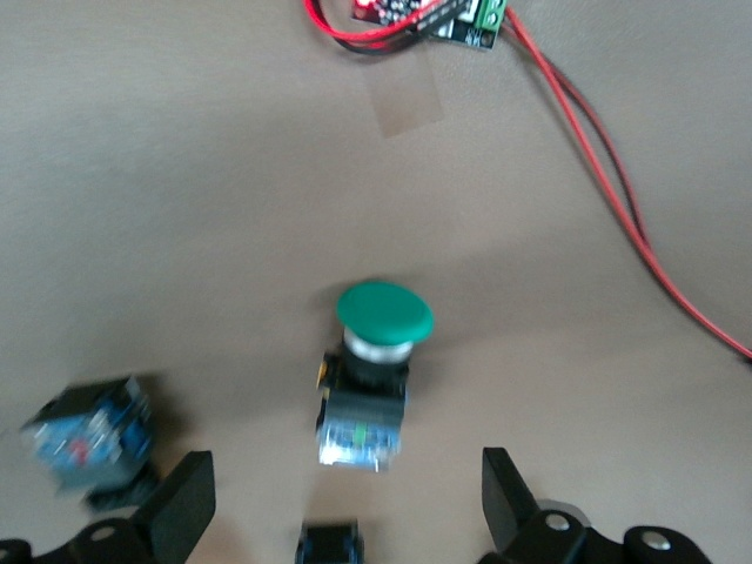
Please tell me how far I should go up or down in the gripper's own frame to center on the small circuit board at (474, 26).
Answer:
14.9 cm up
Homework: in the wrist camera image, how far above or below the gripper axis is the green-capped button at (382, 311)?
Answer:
5.1 cm up
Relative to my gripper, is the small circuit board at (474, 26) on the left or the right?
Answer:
Right
